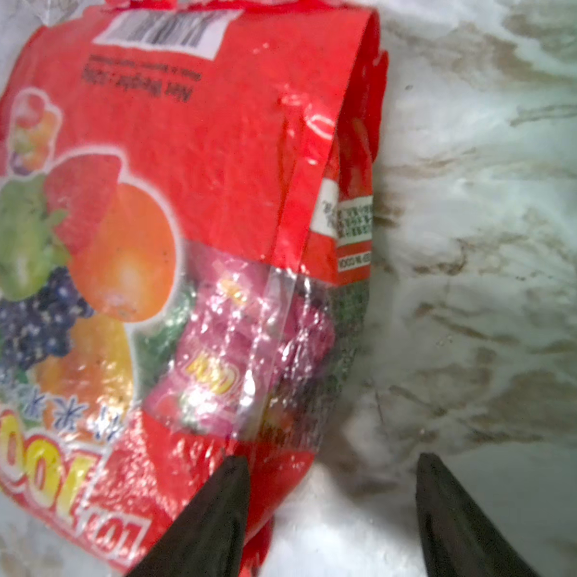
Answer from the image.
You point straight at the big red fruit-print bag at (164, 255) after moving 4.7 cm left and 5.5 cm up.
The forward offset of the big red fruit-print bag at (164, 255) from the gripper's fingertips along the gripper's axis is 2.1 cm.
